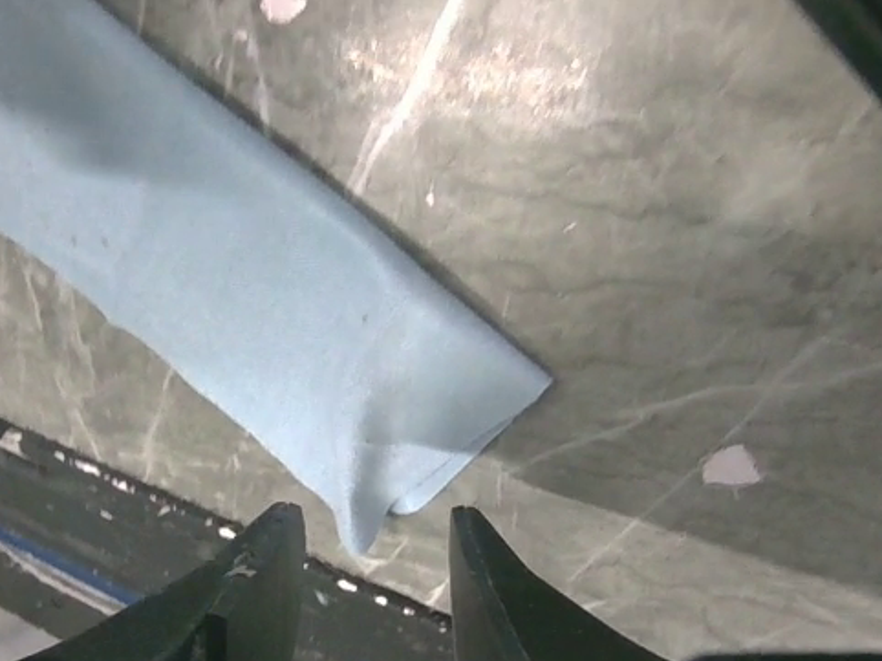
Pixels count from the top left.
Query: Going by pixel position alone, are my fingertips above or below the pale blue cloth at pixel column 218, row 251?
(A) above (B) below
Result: B
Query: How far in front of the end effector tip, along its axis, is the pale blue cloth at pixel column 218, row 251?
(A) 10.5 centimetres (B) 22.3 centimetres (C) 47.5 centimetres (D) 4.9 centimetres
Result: D
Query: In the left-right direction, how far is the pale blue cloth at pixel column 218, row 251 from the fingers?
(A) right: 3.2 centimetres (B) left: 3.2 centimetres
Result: B
